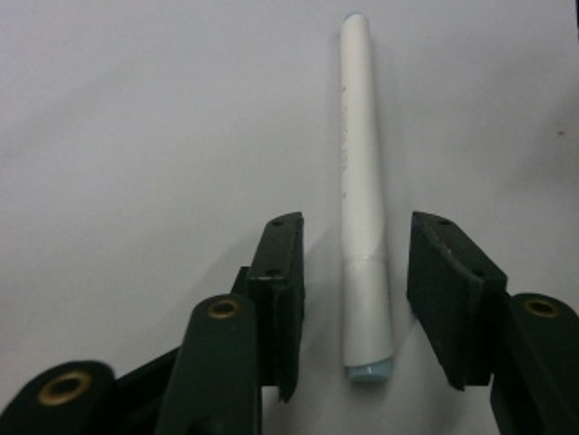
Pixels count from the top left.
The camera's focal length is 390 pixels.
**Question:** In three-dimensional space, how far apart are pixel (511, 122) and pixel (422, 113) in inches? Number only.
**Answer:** 1.4

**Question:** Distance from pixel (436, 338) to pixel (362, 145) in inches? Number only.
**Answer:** 2.7

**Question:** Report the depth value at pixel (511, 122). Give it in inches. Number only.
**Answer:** 5.7

